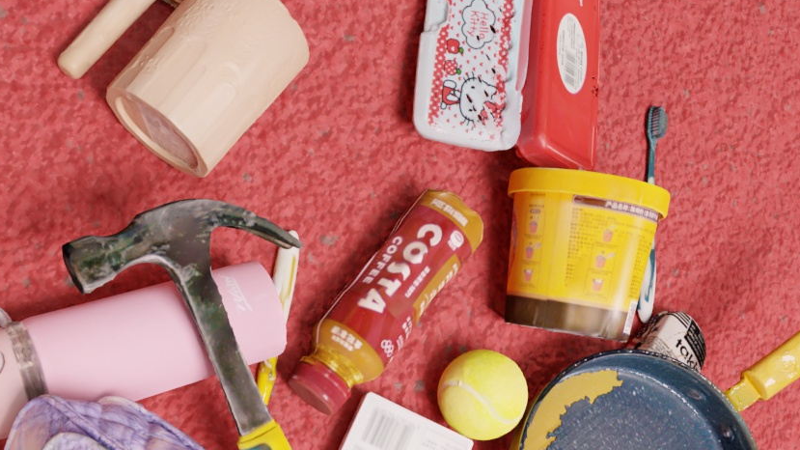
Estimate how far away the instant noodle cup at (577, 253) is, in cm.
66.4
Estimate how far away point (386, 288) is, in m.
0.590
